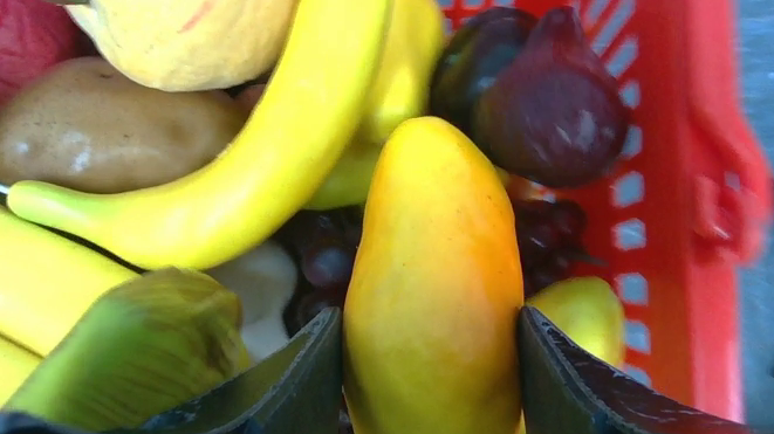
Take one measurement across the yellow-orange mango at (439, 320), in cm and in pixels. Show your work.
True size: about 4.5 cm
Edge pixels: (344, 318), (514, 322)
Apparent size = sqrt((514 - 344)^2 + (322 - 318)^2) = 170 px
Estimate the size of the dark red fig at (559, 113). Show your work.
True size: about 4.5 cm
Edge pixels: (515, 173), (600, 61)
Apparent size = sqrt((600 - 515)^2 + (173 - 61)^2) = 141 px
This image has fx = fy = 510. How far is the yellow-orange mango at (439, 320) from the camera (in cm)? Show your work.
Distance from the camera = focal length * true size / apparent size = 510 * 4.5 / 170 = 13.5 cm
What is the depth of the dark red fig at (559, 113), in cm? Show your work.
Distance from the camera = focal length * true size / apparent size = 510 * 4.5 / 141 = 16.3 cm
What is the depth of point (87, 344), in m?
0.10
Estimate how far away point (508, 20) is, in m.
0.20
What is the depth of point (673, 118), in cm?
13.9
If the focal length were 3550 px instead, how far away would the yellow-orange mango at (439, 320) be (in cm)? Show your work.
Distance from the camera = focal length * true size / apparent size = 3550 * 4.5 / 170 = 94.0 cm
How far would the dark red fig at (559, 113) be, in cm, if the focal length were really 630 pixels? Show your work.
Distance from the camera = focal length * true size / apparent size = 630 * 4.5 / 141 = 20.1 cm
